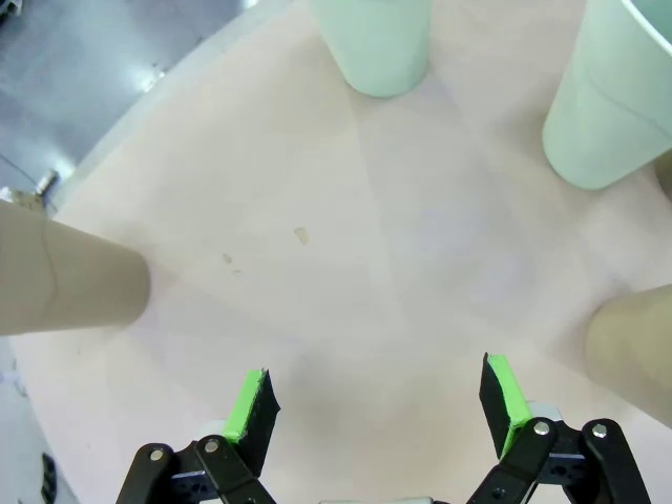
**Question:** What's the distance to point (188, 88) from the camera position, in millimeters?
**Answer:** approx. 308 millimeters

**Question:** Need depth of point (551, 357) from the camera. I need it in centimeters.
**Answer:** approx. 21.8 centimeters

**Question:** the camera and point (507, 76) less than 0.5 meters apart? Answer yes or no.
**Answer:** yes

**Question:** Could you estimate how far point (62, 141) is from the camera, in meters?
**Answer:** approx. 1.604 meters

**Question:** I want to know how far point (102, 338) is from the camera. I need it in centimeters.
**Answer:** approx. 29.2 centimeters

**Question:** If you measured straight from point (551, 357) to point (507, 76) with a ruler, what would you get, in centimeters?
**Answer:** approx. 20.7 centimeters

